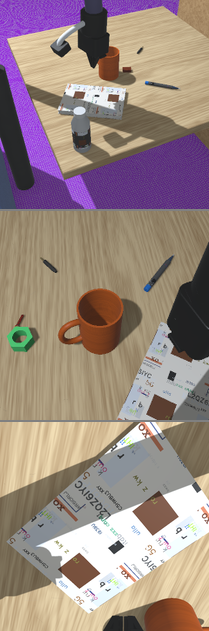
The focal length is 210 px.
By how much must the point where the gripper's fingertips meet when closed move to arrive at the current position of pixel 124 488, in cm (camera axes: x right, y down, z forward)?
(0.8, -9.3, 8.2)

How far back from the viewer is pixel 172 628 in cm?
23.2

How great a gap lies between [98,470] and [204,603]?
22.3cm

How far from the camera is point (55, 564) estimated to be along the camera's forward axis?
0.807ft

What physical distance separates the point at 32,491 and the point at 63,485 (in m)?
0.03

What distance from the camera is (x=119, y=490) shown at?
210 mm

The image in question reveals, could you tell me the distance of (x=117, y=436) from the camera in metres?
0.21

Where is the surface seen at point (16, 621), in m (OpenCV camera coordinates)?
(-0.121, 0.131, 0.300)

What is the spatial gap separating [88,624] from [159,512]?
189 millimetres

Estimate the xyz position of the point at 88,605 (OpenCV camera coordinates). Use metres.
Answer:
(-0.020, 0.099, 0.266)

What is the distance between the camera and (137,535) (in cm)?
22.7

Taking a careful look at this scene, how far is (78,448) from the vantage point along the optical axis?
212mm

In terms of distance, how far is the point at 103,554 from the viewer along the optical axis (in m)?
0.24

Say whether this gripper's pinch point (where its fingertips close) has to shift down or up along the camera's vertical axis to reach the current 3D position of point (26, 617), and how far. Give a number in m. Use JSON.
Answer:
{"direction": "down", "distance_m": 0.069}

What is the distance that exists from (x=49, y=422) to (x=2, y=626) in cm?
27.4

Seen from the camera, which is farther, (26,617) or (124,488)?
(26,617)

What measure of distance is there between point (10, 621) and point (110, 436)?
0.28m

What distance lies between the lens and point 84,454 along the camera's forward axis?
214 millimetres

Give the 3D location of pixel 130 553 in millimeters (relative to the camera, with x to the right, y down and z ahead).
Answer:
(29, 31, 236)

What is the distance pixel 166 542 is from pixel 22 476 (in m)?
0.17

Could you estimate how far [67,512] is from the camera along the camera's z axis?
0.727 ft
